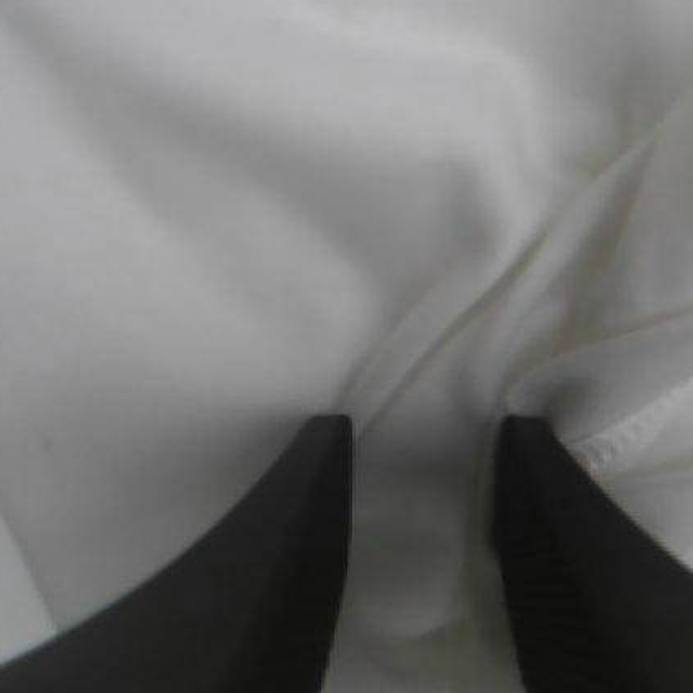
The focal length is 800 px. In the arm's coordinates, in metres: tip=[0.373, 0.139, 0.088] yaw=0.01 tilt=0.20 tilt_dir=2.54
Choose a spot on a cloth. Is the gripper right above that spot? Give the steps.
Cloth: at (424, 175)
Going straight down, the gripper lands at: (426, 475)
Error right in the picture ≈ -0.001 m
Error up in the picture ≈ 0.047 m
Picture right, in the arm's axes = (cos(yaw), sin(yaw)) = (cos(0.01), sin(0.01)) = (1.000, 0.010)
Picture up, in the arm's axes = (-sin(yaw), cos(yaw)) = (-0.010, 1.000)
Move = error right × picture right + error up × picture up = -0.001 × (1.000, 0.010) + 0.047 × (-0.010, 1.000) = (-0.001, 0.047) m
Target = tip + move = (0.373, 0.139) + (-0.001, 0.047) = (0.372, 0.186) m
Distance to move = √((-0.001)² + 0.047²) = 0.047 m
Lined up (within 0.02 m)? 0.047 ≥ 0.02, so no
